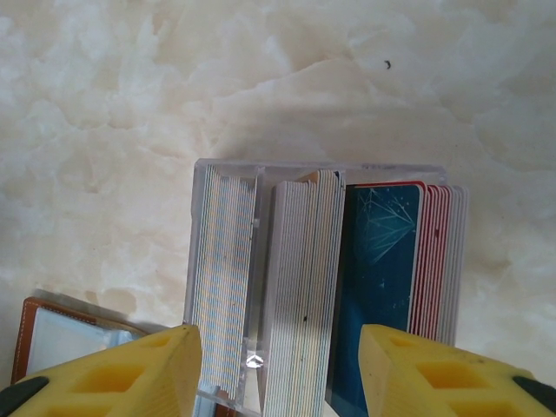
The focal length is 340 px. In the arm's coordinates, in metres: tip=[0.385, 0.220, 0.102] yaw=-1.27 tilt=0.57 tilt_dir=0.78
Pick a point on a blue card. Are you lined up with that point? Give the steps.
Blue card: pixel (382, 261)
Where the gripper would land: (299, 319)
Offset right in the image ≈ 0.027 m
Offset up in the image ≈ 0.020 m
Image right, in the arm's axes = (cos(yaw), sin(yaw)) = (cos(-1.27), sin(-1.27)) = (0.296, -0.955)
Image up, in the arm's axes = (-sin(yaw), cos(yaw)) = (0.955, 0.296)
Move = offset right × image right + offset up × image up = 0.027 × (0.296, -0.955) + 0.020 × (0.955, 0.296) = (0.027, -0.020) m
New position = tip + move = (0.385, 0.220) + (0.027, -0.020) = (0.412, 0.200) m
Length of the move = √(0.027² + (-0.020)²) = 0.034 m
Lined up (within 0.02 m)? 0.034 ≥ 0.02, so no
